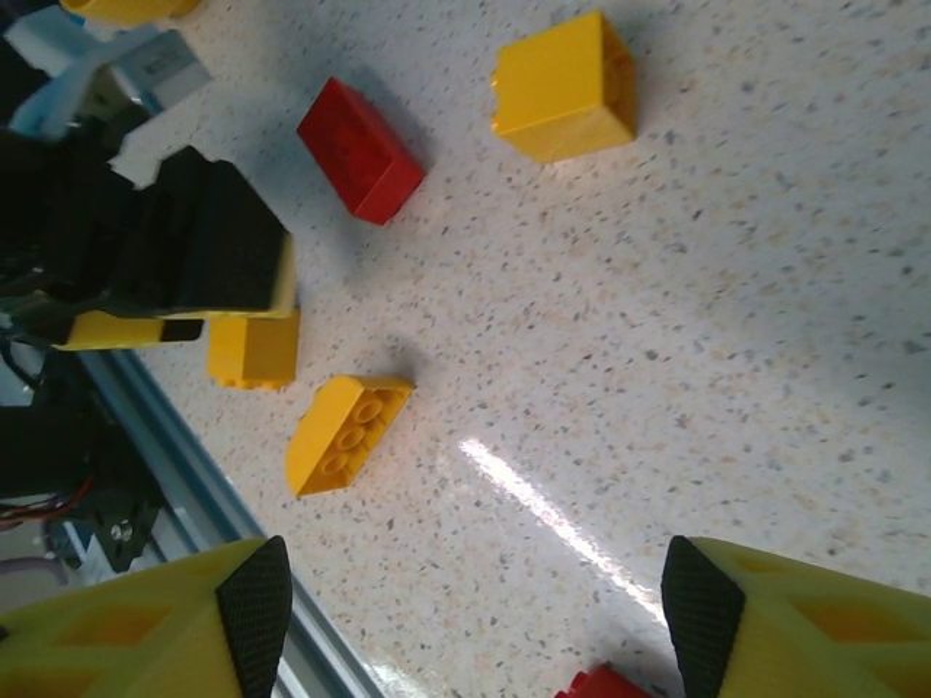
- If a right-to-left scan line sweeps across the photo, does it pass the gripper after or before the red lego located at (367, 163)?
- Before.
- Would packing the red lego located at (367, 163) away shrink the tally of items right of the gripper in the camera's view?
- No.
